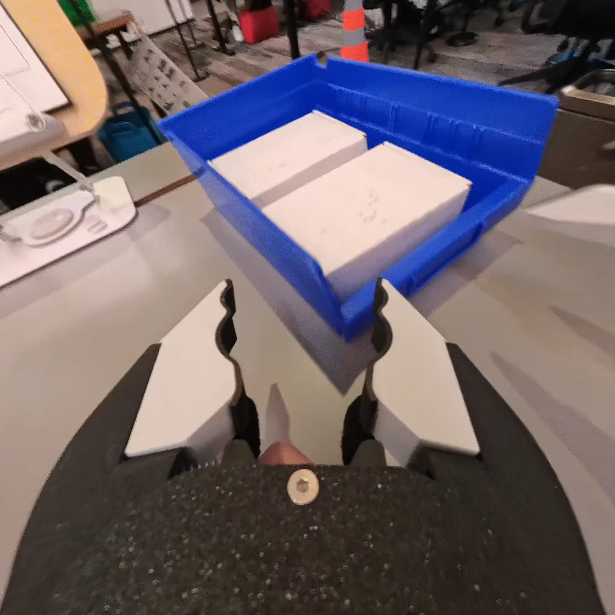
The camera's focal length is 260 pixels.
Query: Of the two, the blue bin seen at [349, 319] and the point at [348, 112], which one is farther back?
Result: The point at [348, 112]
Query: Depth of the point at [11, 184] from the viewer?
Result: Roughly 137 centimeters
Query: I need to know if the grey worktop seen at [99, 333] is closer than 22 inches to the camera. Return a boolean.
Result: True
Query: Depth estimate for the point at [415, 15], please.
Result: Roughly 233 centimeters
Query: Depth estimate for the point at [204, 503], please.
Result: Roughly 5 centimeters
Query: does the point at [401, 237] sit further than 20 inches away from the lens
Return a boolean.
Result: False
